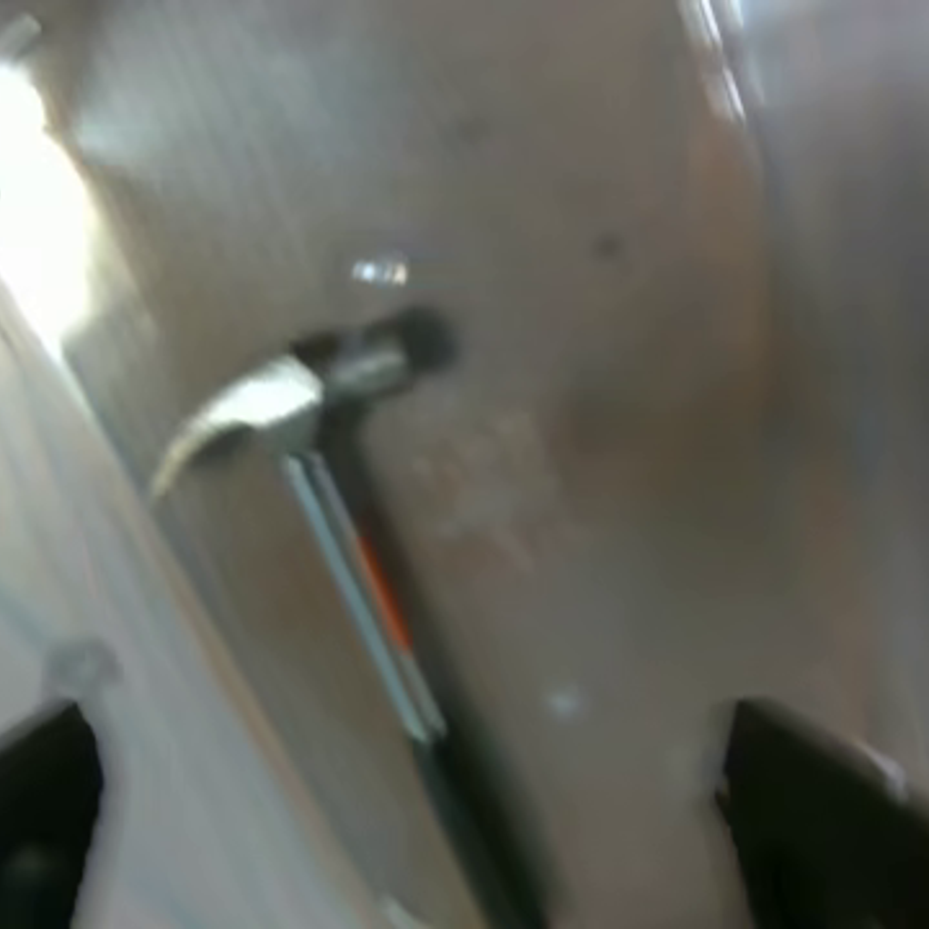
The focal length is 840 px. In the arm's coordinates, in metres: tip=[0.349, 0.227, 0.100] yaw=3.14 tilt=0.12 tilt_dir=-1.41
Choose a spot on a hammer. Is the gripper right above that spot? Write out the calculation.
Hammer: at (341, 370)
Spot straight below the gripper: (417, 466)
Gap right in the image ~ -0.017 m
Gap up in the image ~ 0.024 m
Image right, in the arm's axes = (cos(yaw), sin(yaw)) = (cos(3.14), sin(3.14)) = (-1.000, 0.002)
Image up, in the arm's axes = (-sin(yaw), cos(yaw)) = (-0.002, -1.000)
Move = gap right * image right + gap up * image up = -0.017 * (-1.000, 0.002) + 0.024 * (-0.002, -1.000) = (0.017, -0.024) m
Target = tip + move = (0.349, 0.227) + (0.017, -0.024) = (0.366, 0.203) m
Length of the move = sqrt(0.017**2 + (-0.024)**2) = 0.029 m
Lined up (within 0.02 m)? 0.029 >= 0.02, so no
